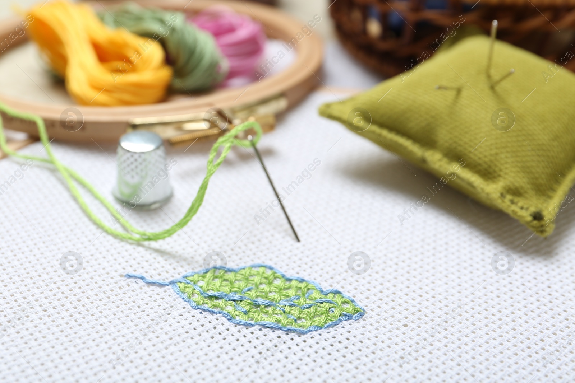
the metal thimble span across = 0.6 inches
true length of the metal thimble = 0.9 inches
the blue outline stitching at (247, 322) vs the pink yarn skein at (234, 38) farther = The pink yarn skein
